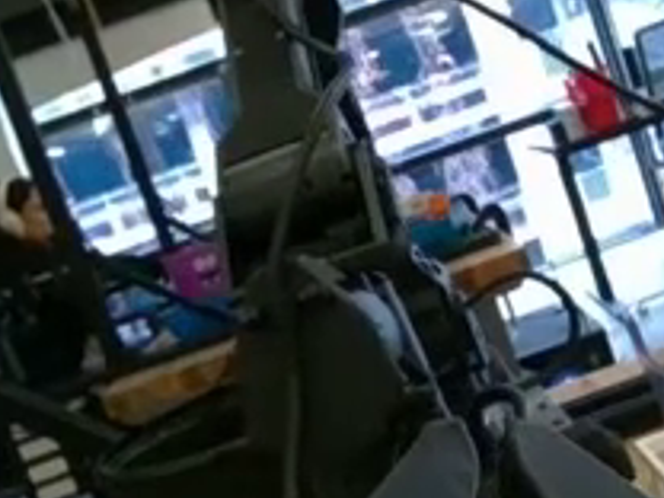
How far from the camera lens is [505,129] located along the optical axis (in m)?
4.117

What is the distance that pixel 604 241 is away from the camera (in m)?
4.110

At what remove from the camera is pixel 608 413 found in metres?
0.753

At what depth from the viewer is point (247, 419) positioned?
398mm
